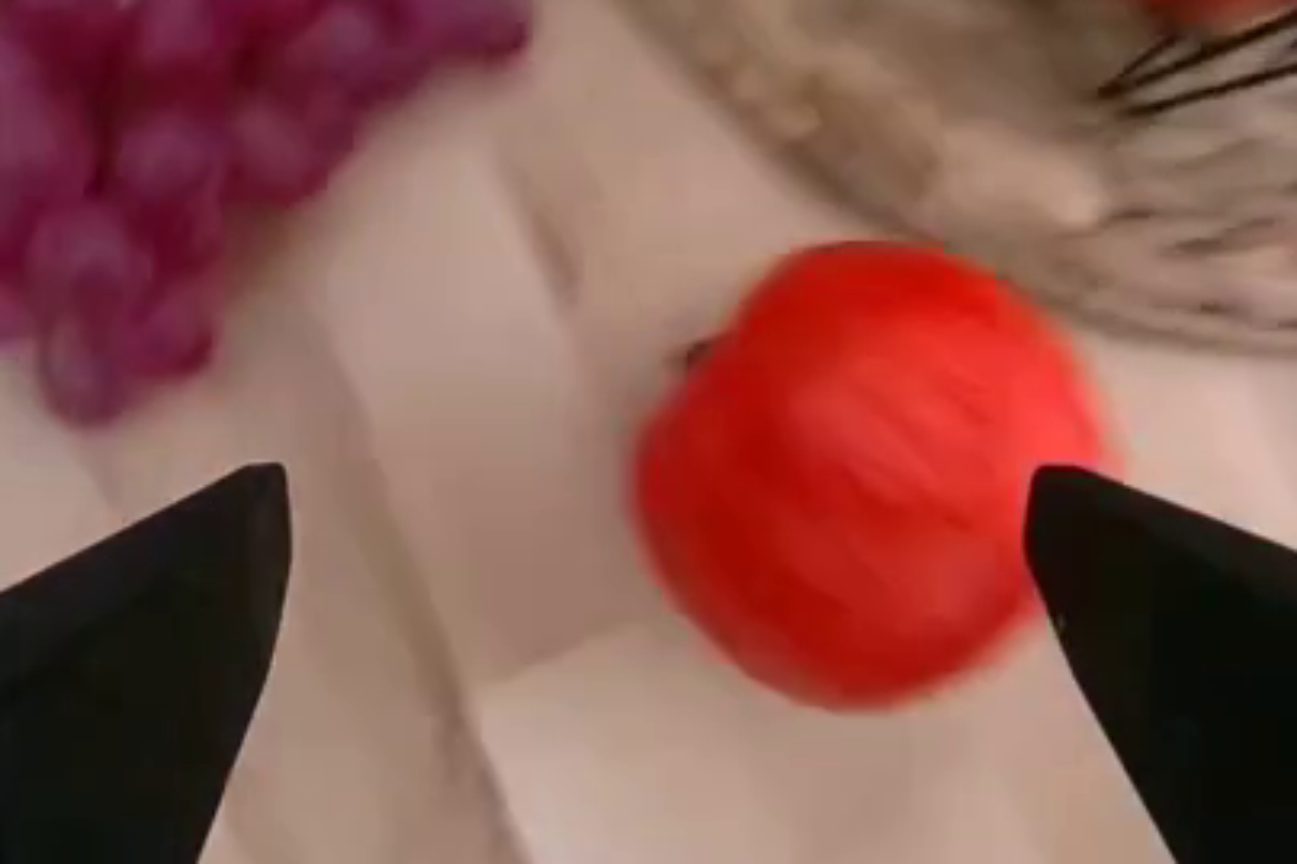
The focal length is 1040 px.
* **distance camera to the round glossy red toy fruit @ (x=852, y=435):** 13.9 centimeters
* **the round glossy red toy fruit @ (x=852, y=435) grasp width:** 5.7 centimeters
